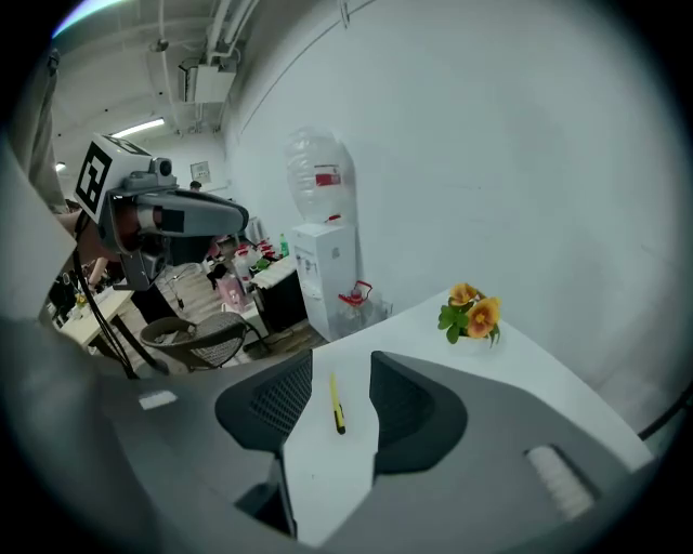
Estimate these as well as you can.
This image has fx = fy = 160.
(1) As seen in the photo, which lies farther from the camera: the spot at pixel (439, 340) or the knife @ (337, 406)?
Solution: The spot at pixel (439, 340).
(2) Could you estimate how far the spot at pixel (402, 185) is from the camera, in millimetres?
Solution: 631 millimetres.
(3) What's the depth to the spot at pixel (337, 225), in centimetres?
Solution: 87.2 centimetres.
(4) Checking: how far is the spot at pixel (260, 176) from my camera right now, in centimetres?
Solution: 167.5 centimetres.
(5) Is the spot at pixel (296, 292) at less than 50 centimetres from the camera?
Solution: No.
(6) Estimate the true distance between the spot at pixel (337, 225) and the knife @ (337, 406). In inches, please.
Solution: 31.9 inches.
